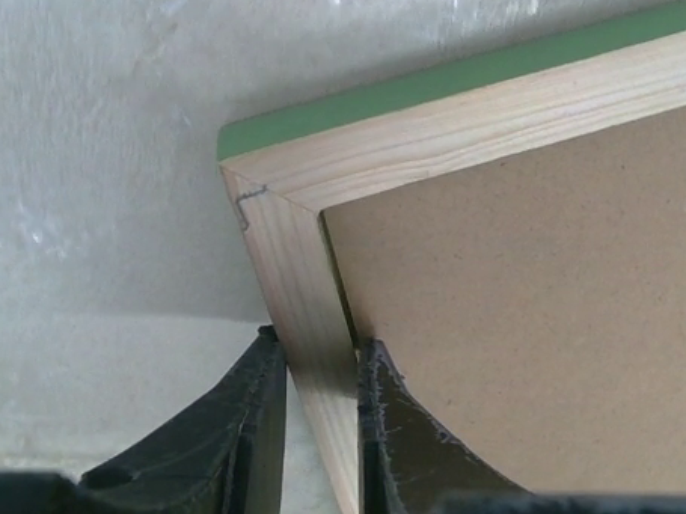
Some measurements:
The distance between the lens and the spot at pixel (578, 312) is six inches.
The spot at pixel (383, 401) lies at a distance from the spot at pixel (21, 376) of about four inches.
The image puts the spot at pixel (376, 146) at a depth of five inches.
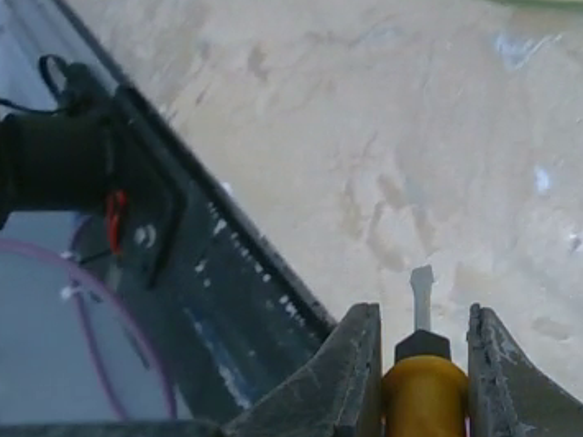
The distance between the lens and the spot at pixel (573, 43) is eight inches.
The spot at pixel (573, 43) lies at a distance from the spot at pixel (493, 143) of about two inches.
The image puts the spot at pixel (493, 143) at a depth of nine inches.
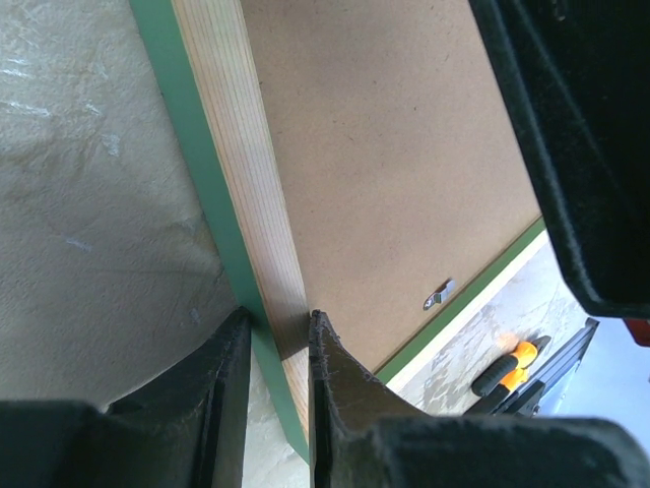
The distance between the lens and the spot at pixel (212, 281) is five inches.
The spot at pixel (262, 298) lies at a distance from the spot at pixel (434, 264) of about four inches.
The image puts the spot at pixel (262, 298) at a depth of five inches.
